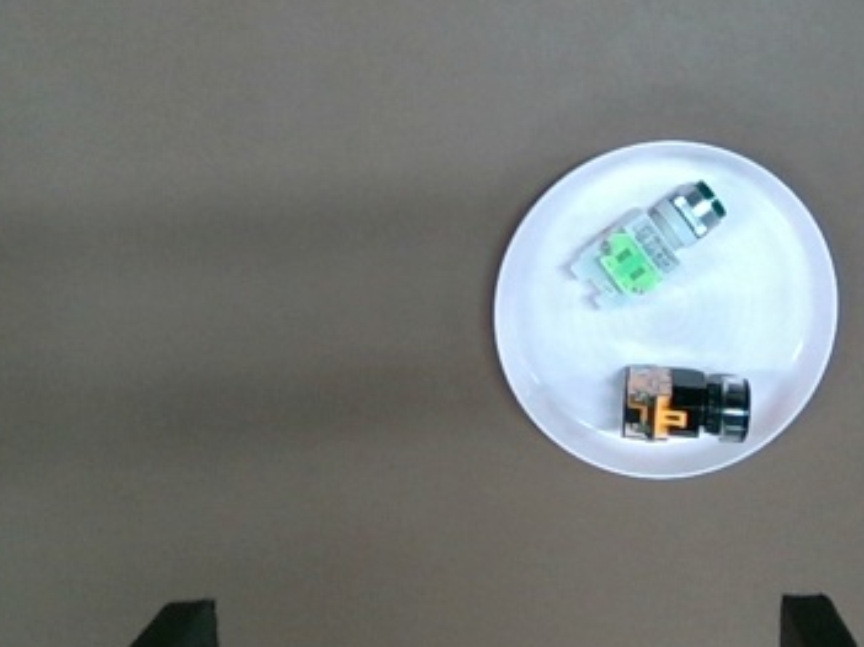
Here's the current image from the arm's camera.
Query: Checking: how far is the plate at 766,293 from my camera right now in m? No need to be exact.
Result: 0.52 metres.
Query: How far should the jaws open to grab the orange switch at 683,404 in m? No need to be exact.
Result: 0.04 metres.
Query: From where this photo was taken, how far away is the white-and-green component at 633,264 in m? No need to be exact.
Result: 0.49 metres.
